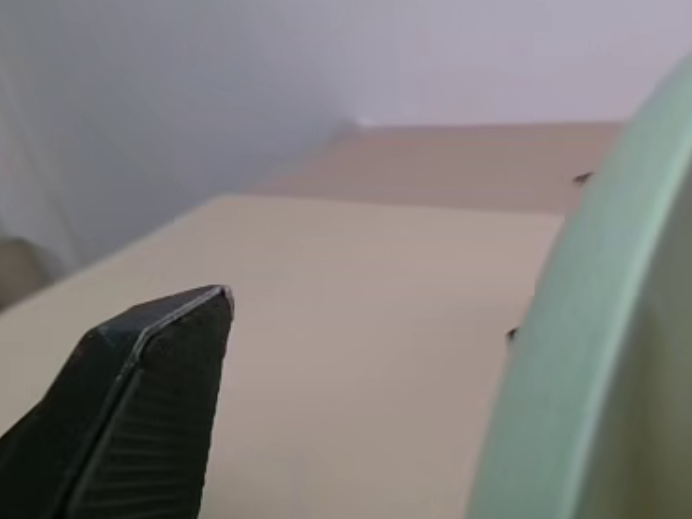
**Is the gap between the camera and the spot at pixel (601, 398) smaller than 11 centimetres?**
yes

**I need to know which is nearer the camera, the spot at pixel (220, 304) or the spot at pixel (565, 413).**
the spot at pixel (565, 413)

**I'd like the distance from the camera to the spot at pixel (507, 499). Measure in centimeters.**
7.4 centimetres

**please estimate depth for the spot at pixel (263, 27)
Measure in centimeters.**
89.7 centimetres

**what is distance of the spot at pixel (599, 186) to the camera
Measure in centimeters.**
9.1 centimetres

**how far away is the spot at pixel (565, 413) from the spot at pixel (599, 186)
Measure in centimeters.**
3.2 centimetres

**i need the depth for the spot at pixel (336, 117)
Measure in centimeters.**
89.9 centimetres

